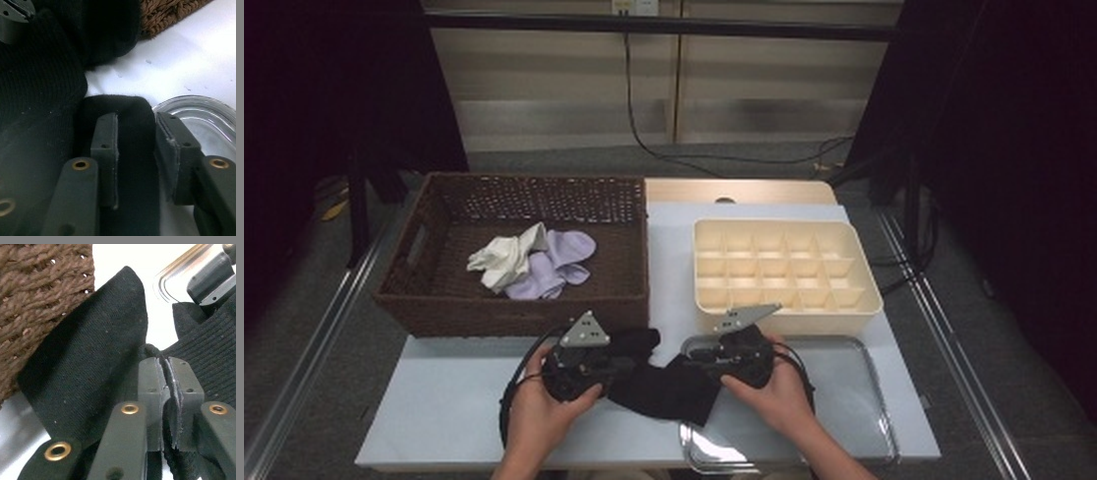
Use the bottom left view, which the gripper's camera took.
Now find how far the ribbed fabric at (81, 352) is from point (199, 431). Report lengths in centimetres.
Approximately 7.3 centimetres.
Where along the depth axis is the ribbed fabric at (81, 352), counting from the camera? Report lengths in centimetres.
11.6 centimetres.
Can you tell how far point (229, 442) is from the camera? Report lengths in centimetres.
5.2 centimetres from the camera.
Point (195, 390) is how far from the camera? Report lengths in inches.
The camera is 2.8 inches from point (195, 390).
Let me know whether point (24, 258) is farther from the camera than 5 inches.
no
